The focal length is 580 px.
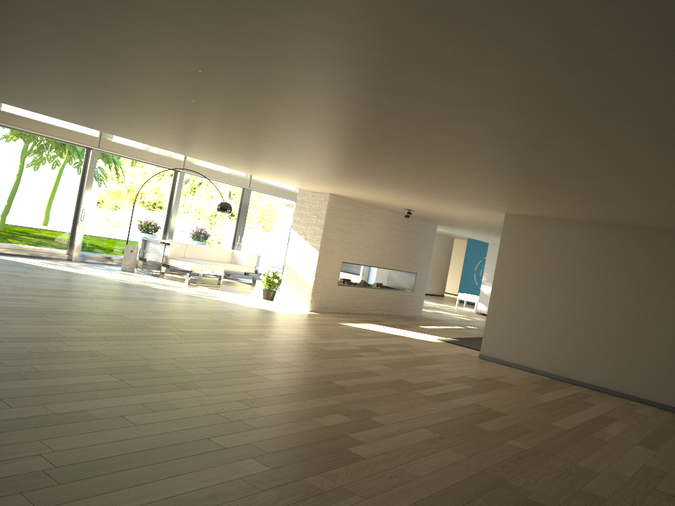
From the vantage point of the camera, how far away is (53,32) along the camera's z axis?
306 cm

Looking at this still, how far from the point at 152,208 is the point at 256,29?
32.5ft

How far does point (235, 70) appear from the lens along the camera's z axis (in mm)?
3156

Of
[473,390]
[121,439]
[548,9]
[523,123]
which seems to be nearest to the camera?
[548,9]

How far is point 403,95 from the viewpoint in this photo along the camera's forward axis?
3.05m

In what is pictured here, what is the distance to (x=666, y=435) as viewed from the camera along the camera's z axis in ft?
16.8

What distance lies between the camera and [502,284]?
7.67 meters

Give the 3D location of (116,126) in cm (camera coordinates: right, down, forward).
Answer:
(-233, -126, 616)

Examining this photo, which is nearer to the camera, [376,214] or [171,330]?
[171,330]

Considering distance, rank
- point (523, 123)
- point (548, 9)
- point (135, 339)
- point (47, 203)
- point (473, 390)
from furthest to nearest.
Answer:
1. point (47, 203)
2. point (473, 390)
3. point (135, 339)
4. point (523, 123)
5. point (548, 9)

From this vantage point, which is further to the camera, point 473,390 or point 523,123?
point 473,390

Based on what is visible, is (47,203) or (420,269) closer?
(47,203)

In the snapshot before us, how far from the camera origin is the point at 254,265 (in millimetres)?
12315

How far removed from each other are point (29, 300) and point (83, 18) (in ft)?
13.9

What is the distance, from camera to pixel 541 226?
24.4 ft

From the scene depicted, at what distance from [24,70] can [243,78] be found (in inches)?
76.5

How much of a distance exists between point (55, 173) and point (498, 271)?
766 cm

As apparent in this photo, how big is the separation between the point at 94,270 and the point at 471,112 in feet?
27.3

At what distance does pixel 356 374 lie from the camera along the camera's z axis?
210 inches

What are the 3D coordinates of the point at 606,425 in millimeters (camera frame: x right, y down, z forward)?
(2347, 1572, 5107)

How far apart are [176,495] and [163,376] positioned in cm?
182

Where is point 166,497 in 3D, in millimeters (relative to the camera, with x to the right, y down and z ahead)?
(-687, 1014, 2348)

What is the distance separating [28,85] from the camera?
4706mm
